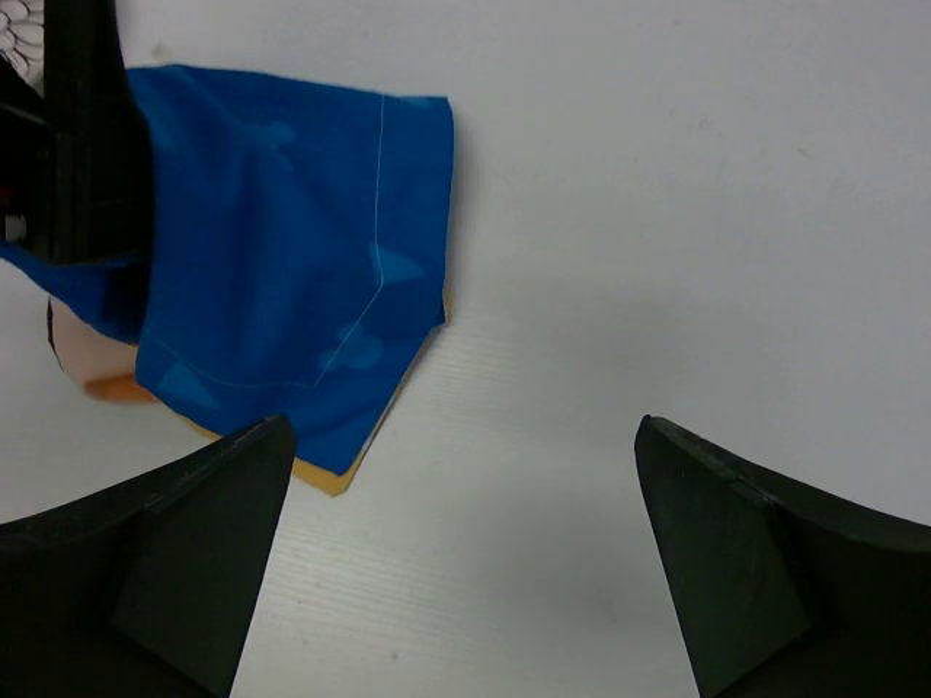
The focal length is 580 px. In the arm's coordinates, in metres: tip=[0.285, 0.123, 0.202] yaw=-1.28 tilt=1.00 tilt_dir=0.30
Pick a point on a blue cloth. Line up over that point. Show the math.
Blue cloth: pixel (301, 192)
Going straight down, the gripper lands at: (470, 428)
Error right in the picture ~ -0.093 m
Error up in the picture ~ 0.129 m
Picture right, in the arm's axes = (cos(yaw), sin(yaw)) = (cos(-1.28), sin(-1.28)) = (0.287, -0.958)
Picture up, in the arm's axes = (-sin(yaw), cos(yaw)) = (0.958, 0.287)
Move = error right * picture right + error up * picture up = -0.093 * (0.287, -0.958) + 0.129 * (0.958, 0.287) = (0.097, 0.126) m
Target = tip + move = (0.285, 0.123) + (0.097, 0.126) = (0.382, 0.249) m
Distance to move = sqrt(0.097**2 + 0.126**2) = 0.159 m
Lined up to begin with (within 0.02 m)? 0.159 >= 0.02, so no
